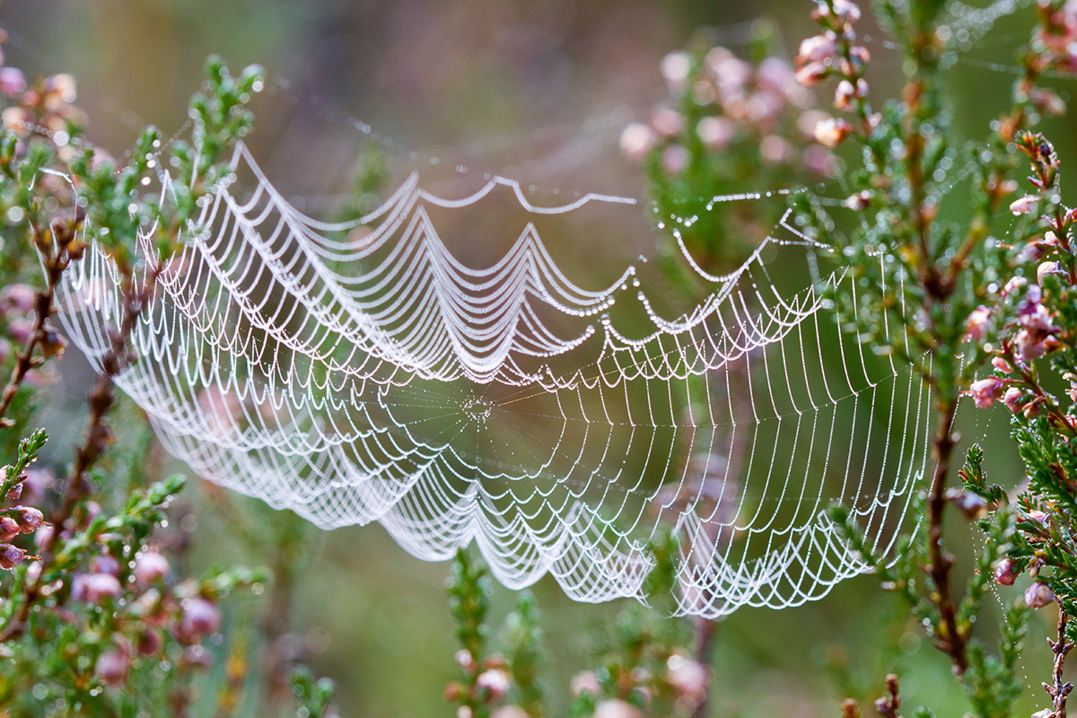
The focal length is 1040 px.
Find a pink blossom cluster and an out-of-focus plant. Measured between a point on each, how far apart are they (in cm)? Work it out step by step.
Pink blossom cluster: pixel (728, 114), depth ≈ 32.1 cm
Out-of-focus plant: pixel (723, 150), depth ≈ 32.0 cm
Gap across the image ≈ 1.1 cm
Depth gap = 32.1 - 32.0 = 0.1 cm
Straight-line distance = √(gap across the image² + depth gap²) = √(1.1² + 0.1²) = 1.1 cm
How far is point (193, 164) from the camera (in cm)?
21.6
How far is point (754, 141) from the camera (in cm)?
32.0
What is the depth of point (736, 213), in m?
0.31
